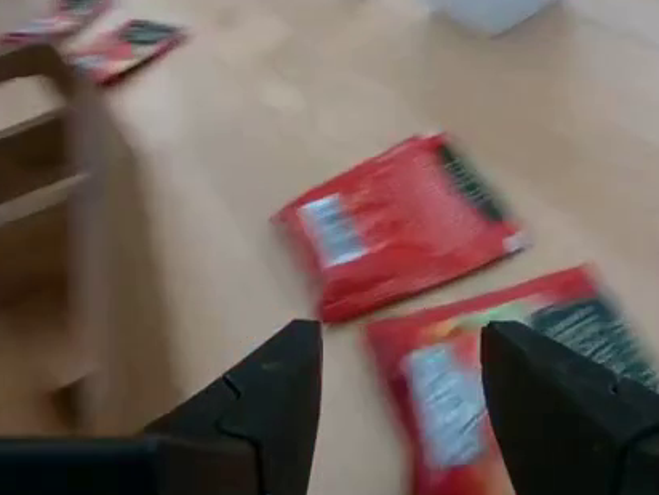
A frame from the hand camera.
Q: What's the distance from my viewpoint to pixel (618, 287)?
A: ~17.2 centimetres
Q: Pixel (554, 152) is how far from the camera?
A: ~21.9 centimetres
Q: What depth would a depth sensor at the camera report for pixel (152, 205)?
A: ~26.1 centimetres
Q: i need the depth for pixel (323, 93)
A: ~28.8 centimetres
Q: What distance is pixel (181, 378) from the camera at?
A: ~19.3 centimetres
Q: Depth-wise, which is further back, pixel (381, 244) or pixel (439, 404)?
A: pixel (381, 244)
